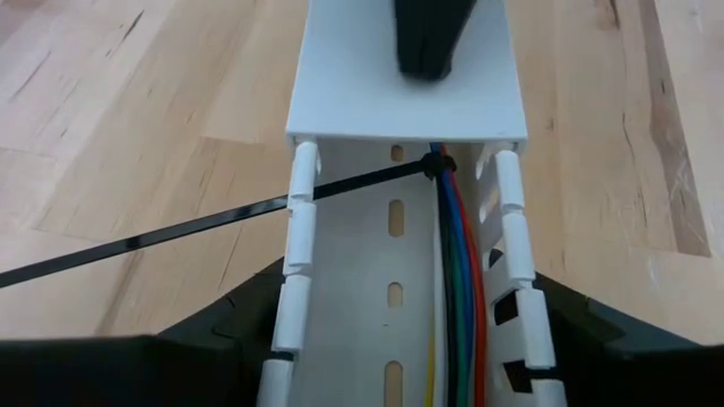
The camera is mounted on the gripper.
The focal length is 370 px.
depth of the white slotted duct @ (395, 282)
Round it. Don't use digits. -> twelve centimetres
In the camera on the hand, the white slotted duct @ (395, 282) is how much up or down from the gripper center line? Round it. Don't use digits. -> one centimetre down
